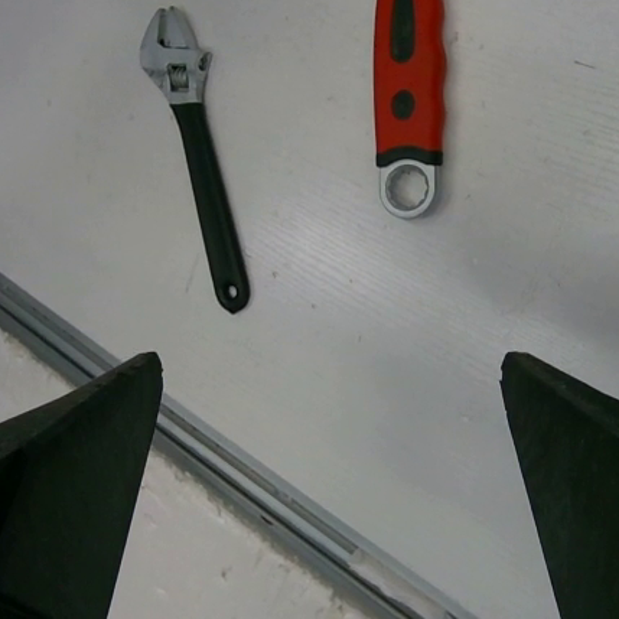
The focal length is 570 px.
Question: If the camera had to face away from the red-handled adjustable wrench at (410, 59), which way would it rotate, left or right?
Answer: left

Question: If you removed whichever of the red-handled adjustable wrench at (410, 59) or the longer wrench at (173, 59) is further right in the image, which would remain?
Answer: the longer wrench

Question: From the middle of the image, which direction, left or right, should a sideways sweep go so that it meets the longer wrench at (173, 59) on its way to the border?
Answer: left

